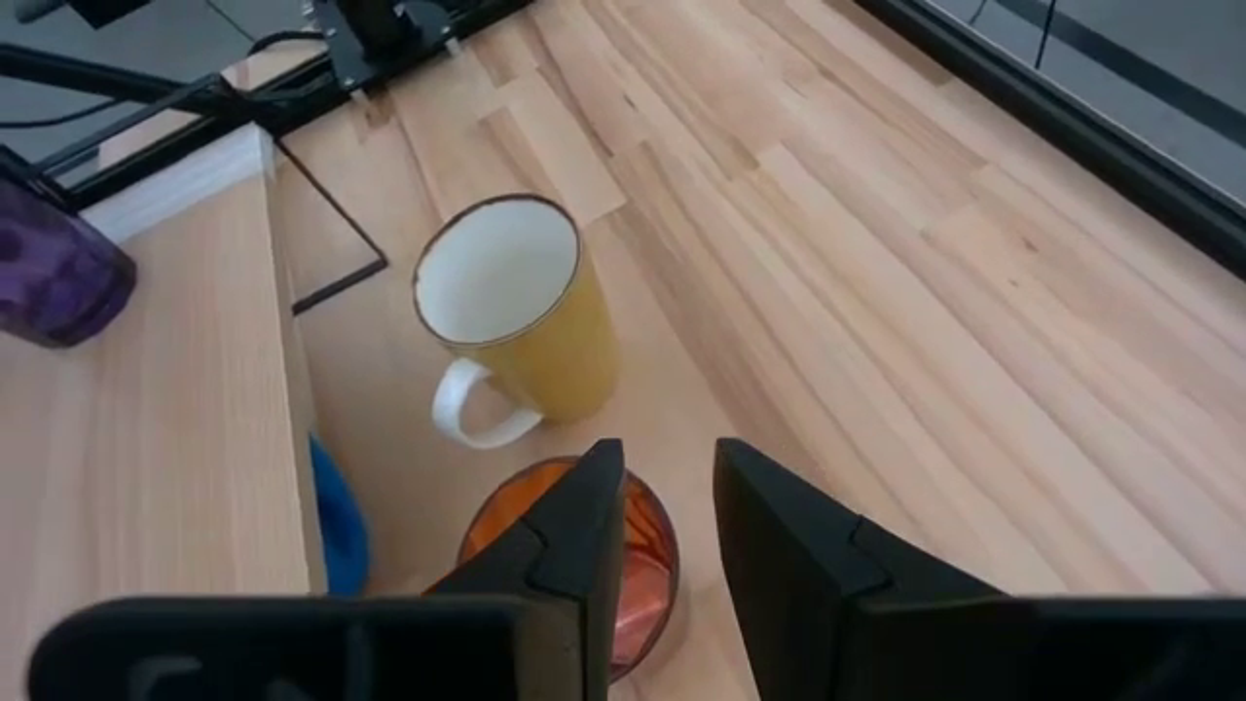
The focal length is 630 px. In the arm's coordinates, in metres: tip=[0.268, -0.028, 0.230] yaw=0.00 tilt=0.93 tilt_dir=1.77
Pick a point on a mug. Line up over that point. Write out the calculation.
Mug: at (513, 312)
Going straight down, the gripper lands at: (769, 638)
Gap right in the picture ≈ -0.102 m
Gap up in the picture ≈ 0.141 m
Picture right, in the arm's axes = (cos(yaw), sin(yaw)) = (cos(0.00), sin(0.00)) = (1.000, 0.000)
Picture up, in the arm's axes = (-sin(yaw), cos(yaw)) = (0.000, 1.000)
Move = gap right × picture right + gap up × picture up = -0.102 × (1.000, 0.000) + 0.141 × (0.000, 1.000) = (-0.102, 0.141) m
New position = tip + move = (0.268, -0.028) + (-0.102, 0.141) = (0.166, 0.113) m
Distance to move = √((-0.102)² + 0.141²) = 0.174 m
Lined up already (within 0.02 m)? 0.174 ≥ 0.02, so no
